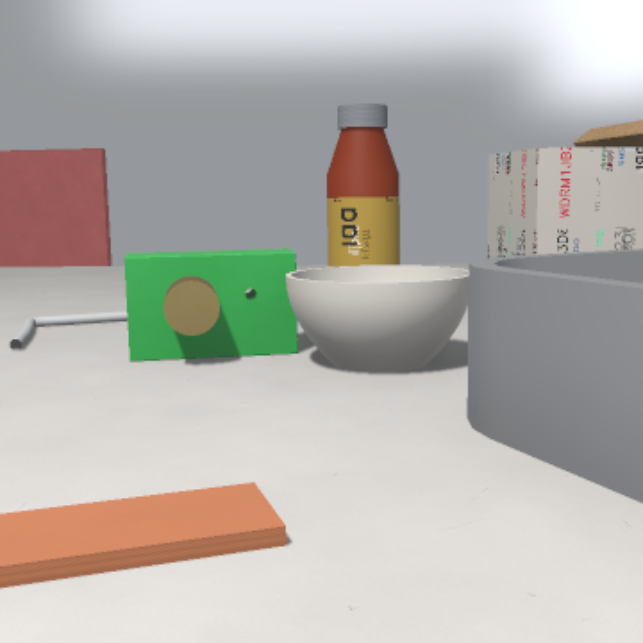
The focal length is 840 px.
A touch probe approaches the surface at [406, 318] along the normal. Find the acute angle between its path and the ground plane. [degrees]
20
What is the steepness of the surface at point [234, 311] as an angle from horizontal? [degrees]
90
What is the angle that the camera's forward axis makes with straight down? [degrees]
81
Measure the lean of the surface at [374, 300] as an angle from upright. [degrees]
9
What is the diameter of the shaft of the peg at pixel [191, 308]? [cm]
2.6
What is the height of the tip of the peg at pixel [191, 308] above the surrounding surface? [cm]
2.5
